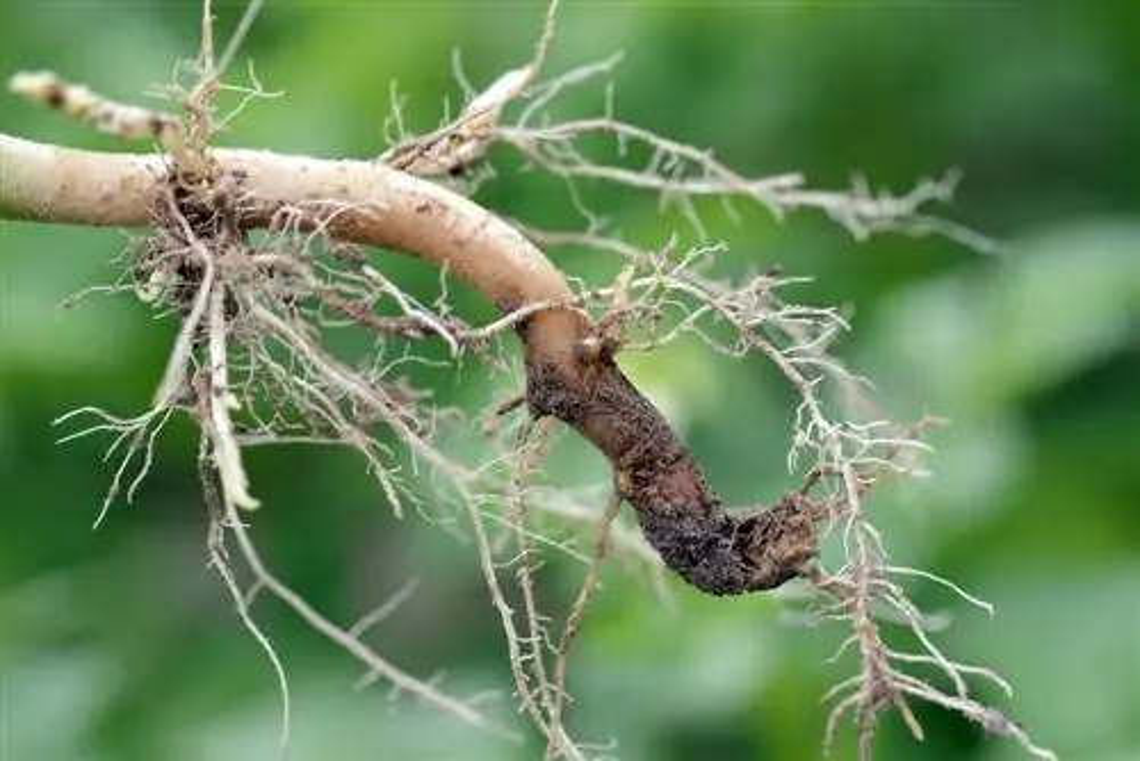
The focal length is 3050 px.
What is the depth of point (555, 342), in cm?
31.0
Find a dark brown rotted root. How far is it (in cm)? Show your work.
Location: (669, 479)
Opposite edges: (520, 331), (780, 584)
Apparent size = √((780 − 520)² + (584 − 331)²) = 363 px
Physical size ≈ 3.7 cm
Distance = focal length × physical size ÷ apparent size = 3050 × 3.7 ÷ 363 = 31.1 cm
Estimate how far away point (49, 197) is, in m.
0.30
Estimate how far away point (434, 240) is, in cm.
31.0
